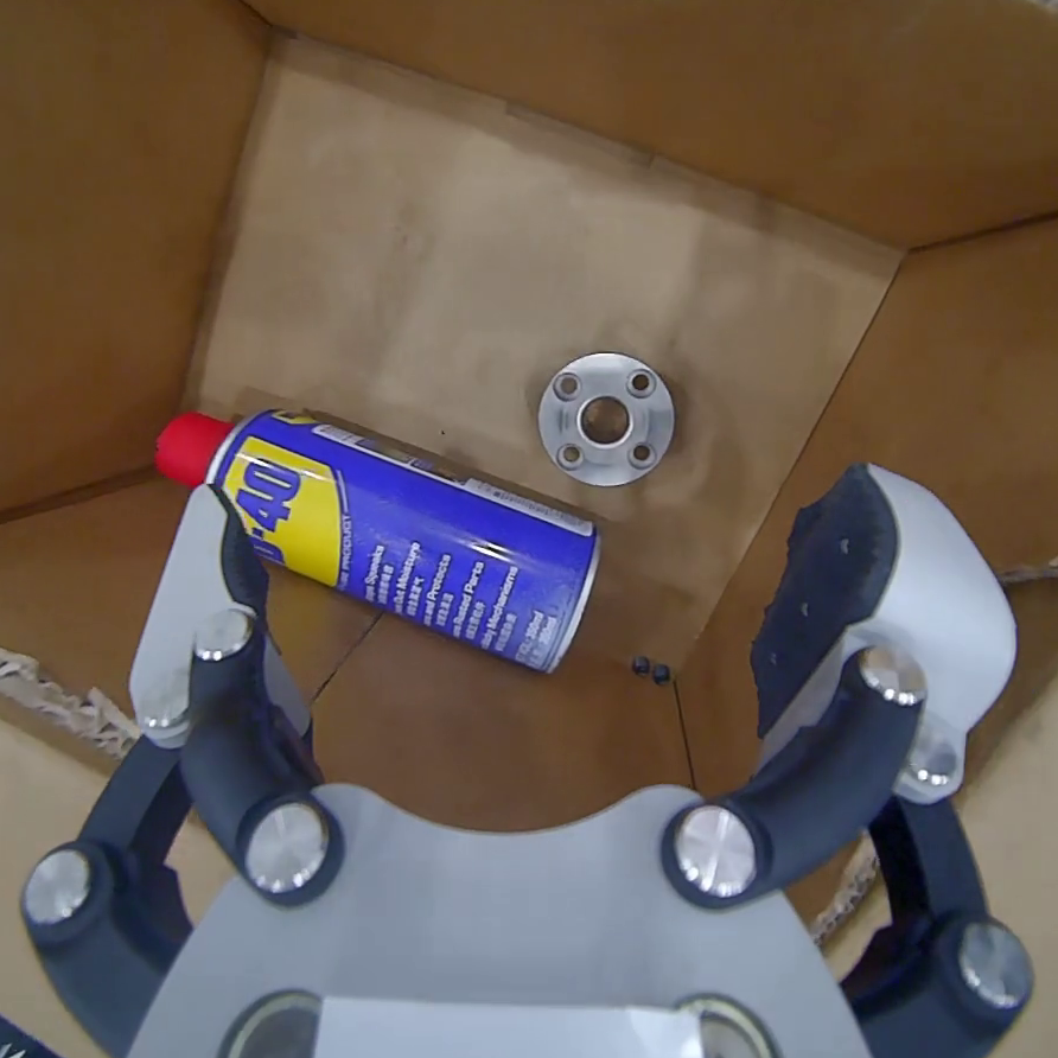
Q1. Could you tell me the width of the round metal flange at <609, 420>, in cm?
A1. Approx. 5.6 centimeters.

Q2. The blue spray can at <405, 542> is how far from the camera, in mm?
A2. Approx. 216 millimeters.

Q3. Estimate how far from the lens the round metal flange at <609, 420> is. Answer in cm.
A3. Approx. 24.4 centimeters.

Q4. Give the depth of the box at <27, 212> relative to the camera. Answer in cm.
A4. Approx. 17.9 centimeters.

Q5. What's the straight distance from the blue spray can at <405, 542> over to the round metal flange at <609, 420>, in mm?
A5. Approx. 99 millimeters.

